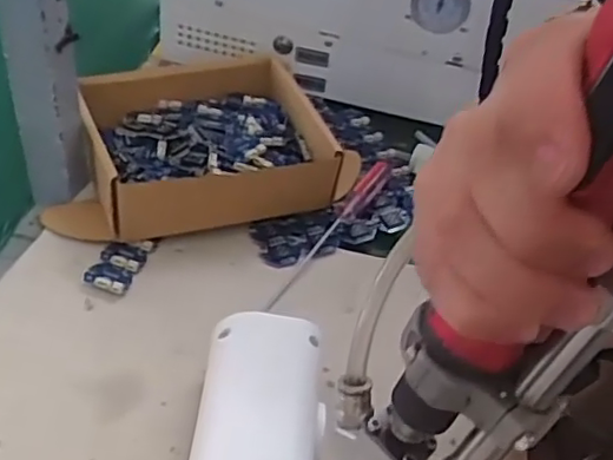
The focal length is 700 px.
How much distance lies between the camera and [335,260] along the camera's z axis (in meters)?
0.508

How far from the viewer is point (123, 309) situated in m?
0.445

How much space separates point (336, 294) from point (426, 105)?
224 mm

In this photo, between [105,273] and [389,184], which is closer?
[105,273]

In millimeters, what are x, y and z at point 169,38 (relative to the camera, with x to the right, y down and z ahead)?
(-121, -169, 622)

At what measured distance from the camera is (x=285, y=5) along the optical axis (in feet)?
1.917

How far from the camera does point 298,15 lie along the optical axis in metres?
0.590

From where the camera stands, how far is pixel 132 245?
18.81 inches

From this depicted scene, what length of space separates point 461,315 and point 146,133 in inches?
14.97

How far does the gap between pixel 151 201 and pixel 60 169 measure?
75mm

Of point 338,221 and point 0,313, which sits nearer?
point 0,313

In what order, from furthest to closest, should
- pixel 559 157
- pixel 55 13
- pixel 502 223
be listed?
pixel 55 13 > pixel 502 223 > pixel 559 157

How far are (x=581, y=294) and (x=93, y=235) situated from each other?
36.4cm

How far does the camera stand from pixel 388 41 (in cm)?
59.2

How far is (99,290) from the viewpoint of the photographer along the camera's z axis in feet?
1.470

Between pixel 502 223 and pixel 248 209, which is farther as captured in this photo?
pixel 248 209

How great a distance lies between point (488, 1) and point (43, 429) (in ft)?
1.445

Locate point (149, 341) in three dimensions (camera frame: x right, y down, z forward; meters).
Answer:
(-0.096, 0.068, 0.433)

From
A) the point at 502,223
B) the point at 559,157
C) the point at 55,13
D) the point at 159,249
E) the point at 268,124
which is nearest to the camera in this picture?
the point at 559,157

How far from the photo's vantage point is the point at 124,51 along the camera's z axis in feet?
5.567

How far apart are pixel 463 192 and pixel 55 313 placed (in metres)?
0.320

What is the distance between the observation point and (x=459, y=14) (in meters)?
0.564

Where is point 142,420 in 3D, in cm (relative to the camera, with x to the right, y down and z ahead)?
(-9.3, 10.8, 39.9)
